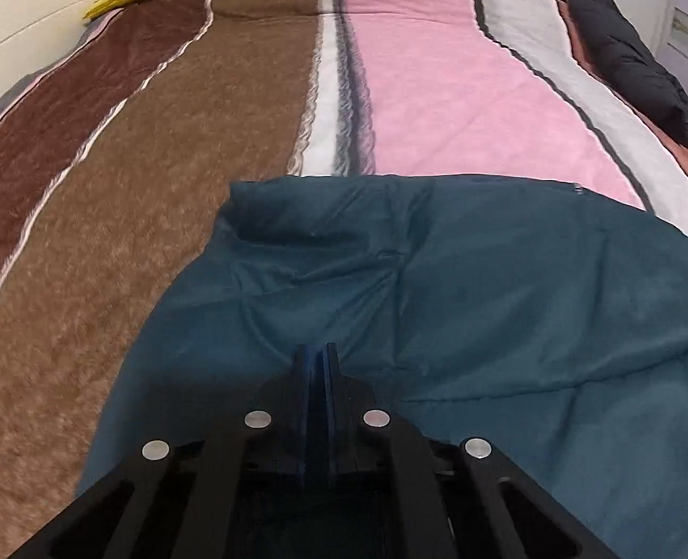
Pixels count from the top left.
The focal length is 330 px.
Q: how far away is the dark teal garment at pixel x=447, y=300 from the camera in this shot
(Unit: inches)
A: 5.9 inches
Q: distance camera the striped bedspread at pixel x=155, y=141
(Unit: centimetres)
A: 27.9 centimetres
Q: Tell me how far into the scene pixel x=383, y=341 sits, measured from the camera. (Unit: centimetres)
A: 14.2 centimetres
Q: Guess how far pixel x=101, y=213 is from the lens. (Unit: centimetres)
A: 22.4 centimetres
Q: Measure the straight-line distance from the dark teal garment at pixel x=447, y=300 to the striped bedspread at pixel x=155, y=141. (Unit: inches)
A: 12.4 inches
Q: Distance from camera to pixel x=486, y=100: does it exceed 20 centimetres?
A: yes
